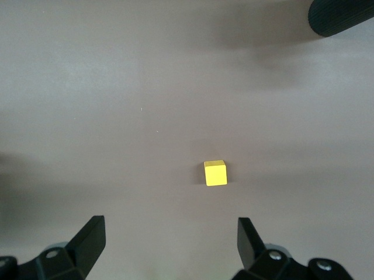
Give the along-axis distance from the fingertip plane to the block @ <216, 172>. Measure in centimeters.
Around 37.0 cm.
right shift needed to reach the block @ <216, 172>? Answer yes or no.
Yes.
